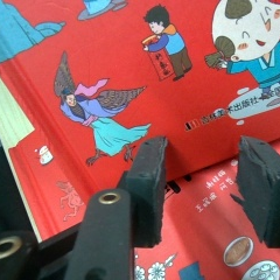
What's the depth to point (176,181)? Give it in cm. Number only. Answer: 12.2
How far from the camera would you say point (99,65) is? Give it in cm. Number only. Answer: 10.8
Depth of the cover at pixel (195,76) from the viewer? Give it in cm. Number only. Answer: 10.5
Kindly provide the distance between point (143,29) and the cover at pixel (195,76). Give it in cm. Number only. Answer: 2.8
